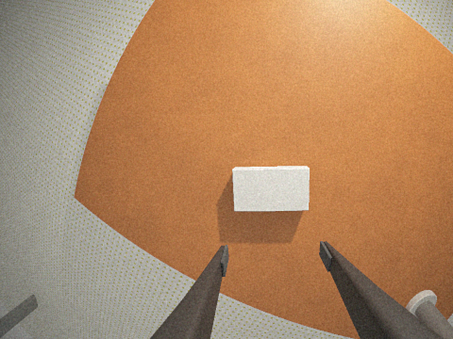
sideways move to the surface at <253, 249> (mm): 18 left
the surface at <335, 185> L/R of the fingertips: right
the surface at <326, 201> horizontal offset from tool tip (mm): 106 right
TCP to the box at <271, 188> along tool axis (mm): 200
